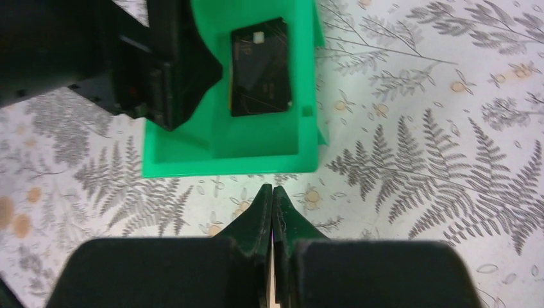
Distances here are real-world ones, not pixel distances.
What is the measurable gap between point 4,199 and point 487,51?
1.752 feet

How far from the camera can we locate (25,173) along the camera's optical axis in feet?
1.114

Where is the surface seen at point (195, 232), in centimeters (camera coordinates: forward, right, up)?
(25.7, -7.3, -7.0)

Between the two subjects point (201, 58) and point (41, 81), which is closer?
point (41, 81)

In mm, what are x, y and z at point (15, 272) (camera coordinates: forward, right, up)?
(320, -302, -134)

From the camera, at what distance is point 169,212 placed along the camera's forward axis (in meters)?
0.269

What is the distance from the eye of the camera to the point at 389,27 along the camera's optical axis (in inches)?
9.15

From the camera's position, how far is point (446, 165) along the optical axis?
0.670 feet

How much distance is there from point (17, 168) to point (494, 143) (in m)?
0.504

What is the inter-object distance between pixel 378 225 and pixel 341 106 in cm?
10.0

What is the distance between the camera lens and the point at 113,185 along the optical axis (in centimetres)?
29.5

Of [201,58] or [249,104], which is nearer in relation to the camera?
[201,58]

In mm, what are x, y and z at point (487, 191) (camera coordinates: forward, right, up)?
(194, 150, -24)

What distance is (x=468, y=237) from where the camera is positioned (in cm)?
19.3

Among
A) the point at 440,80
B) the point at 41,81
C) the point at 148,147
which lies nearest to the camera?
the point at 41,81

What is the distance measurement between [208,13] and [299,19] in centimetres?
12.9

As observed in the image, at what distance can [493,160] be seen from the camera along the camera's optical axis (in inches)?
7.71

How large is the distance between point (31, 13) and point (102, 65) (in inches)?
1.37

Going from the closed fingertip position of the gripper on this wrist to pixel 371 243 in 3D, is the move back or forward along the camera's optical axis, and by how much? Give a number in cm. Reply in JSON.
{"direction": "back", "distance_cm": 11.6}

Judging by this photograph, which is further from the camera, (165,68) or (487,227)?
(487,227)

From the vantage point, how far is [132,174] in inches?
11.40

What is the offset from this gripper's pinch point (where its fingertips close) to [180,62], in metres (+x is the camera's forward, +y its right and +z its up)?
(0.010, -0.053, 0.073)

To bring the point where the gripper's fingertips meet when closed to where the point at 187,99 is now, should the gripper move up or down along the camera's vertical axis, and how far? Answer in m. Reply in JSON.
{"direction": "up", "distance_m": 0.059}

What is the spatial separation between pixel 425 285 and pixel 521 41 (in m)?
0.258

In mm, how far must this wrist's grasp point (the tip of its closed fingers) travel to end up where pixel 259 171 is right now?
22

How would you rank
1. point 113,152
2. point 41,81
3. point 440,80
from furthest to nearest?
point 113,152 > point 440,80 > point 41,81

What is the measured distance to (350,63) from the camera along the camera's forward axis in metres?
0.238
